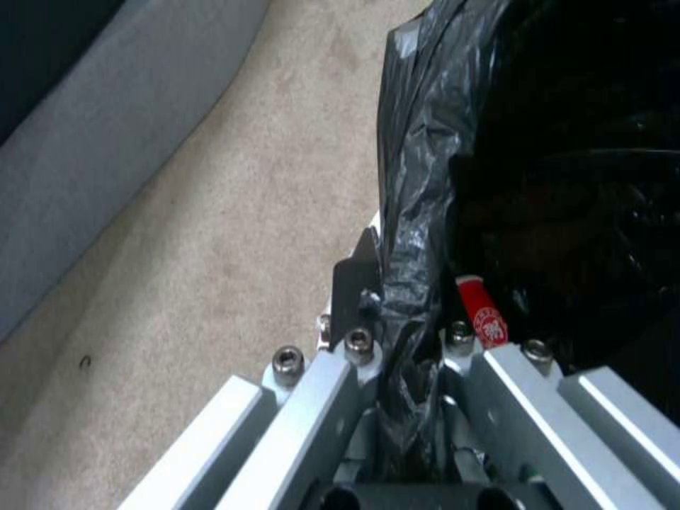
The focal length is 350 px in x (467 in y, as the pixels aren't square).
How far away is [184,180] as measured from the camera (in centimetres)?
61.4

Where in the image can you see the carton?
(482,319)

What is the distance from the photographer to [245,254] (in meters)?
0.533

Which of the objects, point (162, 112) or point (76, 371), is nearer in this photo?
point (76, 371)

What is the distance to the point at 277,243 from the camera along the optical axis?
1.744 ft

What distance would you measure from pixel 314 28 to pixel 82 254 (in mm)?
537

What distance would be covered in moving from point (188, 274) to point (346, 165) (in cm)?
27.9

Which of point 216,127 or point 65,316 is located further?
point 216,127

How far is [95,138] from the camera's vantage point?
51.4cm

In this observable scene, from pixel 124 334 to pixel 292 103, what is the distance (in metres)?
0.400

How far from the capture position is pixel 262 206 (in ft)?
1.845

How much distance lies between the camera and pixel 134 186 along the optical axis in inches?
23.97

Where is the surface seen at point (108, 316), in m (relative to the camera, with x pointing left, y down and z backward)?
(0.354, 0.065, -0.533)

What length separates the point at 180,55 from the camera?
0.577m

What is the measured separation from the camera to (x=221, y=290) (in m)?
0.516

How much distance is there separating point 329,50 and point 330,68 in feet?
0.133

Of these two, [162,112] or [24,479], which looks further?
[162,112]

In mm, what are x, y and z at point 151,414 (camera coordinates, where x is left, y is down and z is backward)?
(249, 153, -462)
